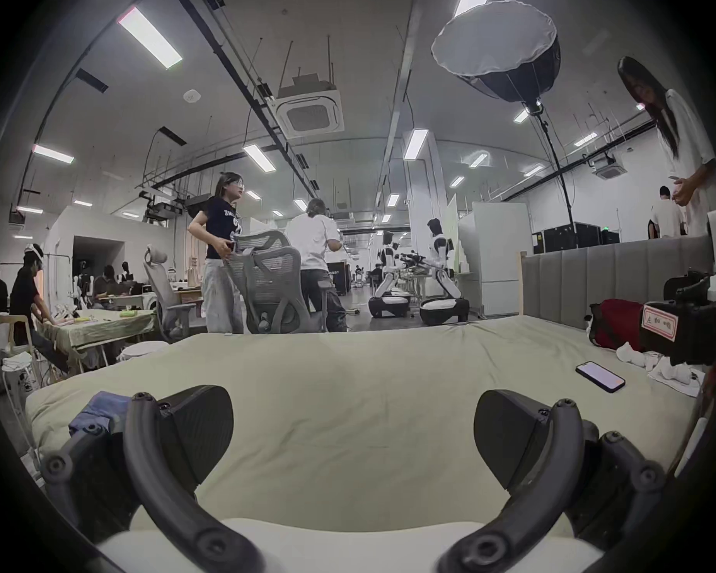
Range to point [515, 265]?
approx. 276 cm

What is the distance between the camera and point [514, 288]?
approx. 278 cm

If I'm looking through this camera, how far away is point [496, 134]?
approx. 480 cm

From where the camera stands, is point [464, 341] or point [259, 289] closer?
point [464, 341]

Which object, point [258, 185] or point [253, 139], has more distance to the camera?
point [258, 185]

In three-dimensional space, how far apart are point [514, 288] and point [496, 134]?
approx. 544 cm

